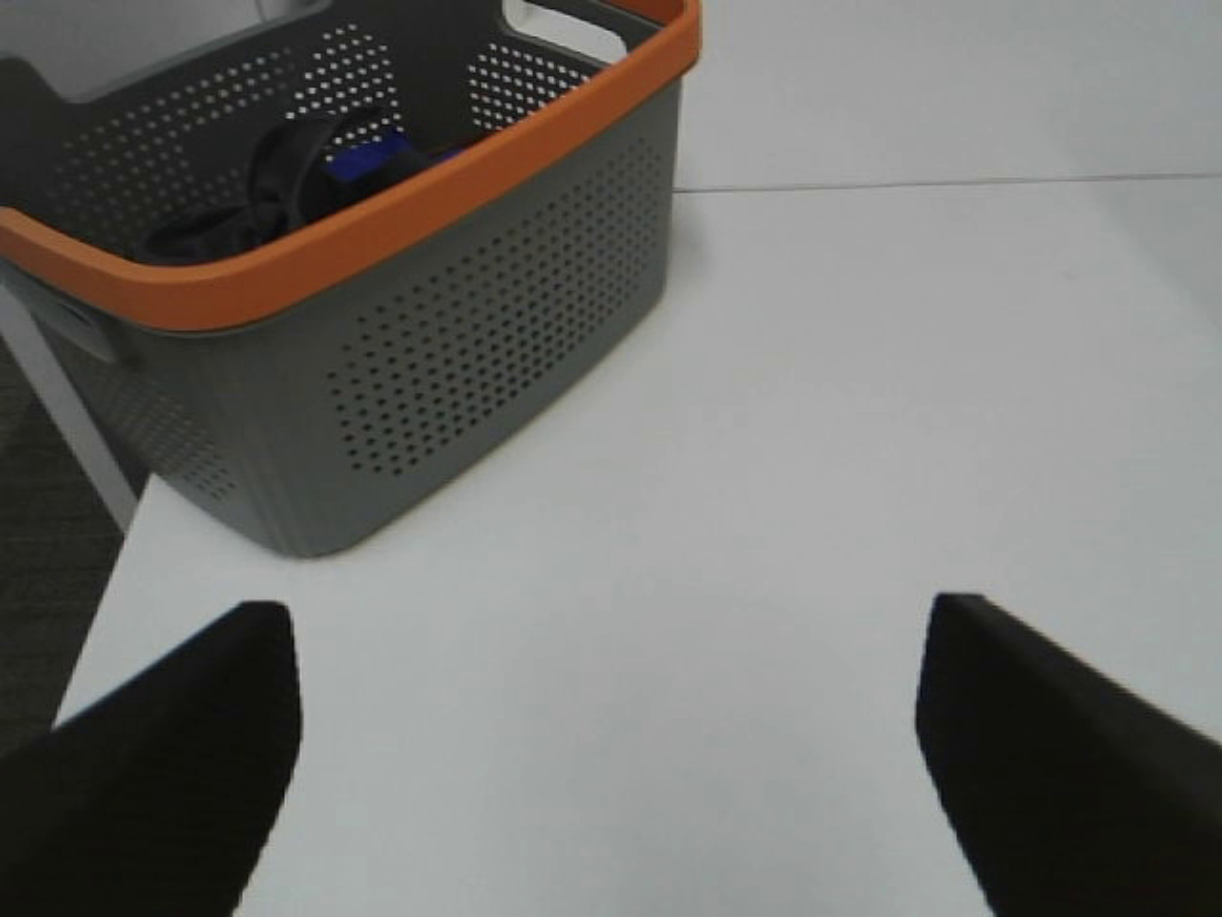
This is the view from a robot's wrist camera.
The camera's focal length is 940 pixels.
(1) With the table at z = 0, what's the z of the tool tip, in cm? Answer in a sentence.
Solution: The tips are 30.0cm up.
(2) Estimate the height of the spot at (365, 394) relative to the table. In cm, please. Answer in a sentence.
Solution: Its height is 10.4cm.
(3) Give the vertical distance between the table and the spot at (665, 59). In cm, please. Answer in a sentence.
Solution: It's 19.0cm up.
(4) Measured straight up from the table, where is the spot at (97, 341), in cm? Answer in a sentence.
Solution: It's 14.6cm up.
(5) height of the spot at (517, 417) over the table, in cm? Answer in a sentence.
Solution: Its height is 1.6cm.
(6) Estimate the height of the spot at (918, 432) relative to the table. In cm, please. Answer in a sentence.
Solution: Its height is 0.0cm.
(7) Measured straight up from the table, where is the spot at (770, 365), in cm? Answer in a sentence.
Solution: Its height is 0.0cm.
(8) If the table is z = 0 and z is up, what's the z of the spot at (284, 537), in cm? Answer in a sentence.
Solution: Its height is 2.5cm.
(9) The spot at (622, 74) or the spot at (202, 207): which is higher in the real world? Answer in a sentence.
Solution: The spot at (622, 74) is higher.
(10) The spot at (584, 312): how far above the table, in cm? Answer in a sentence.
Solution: It's 5.7cm up.
